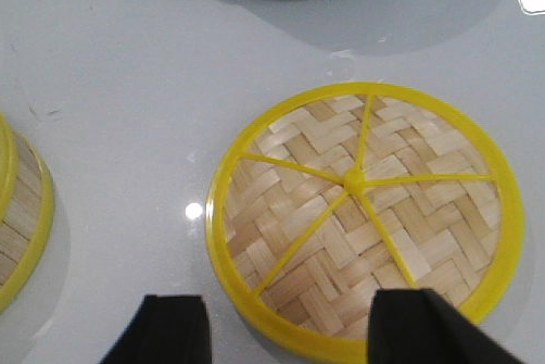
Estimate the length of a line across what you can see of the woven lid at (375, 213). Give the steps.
Real size ≈ 21.9 cm
Opposite edges: (218, 276), (505, 161)
Size in pixels = √((505 − 218)² + (276 − 161)²) = 309 px
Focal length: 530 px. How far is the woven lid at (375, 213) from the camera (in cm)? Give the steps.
Depth = focal length × real size / size in pixels = 530 × 21.9 / 309 = 37.6 cm
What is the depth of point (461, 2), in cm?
49.5
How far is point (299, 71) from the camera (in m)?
0.480
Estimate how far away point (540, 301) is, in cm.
34.9
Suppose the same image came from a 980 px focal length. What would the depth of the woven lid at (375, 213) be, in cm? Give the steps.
Depth = focal length × real size / size in pixels = 980 × 21.9 / 309 = 69.5 cm
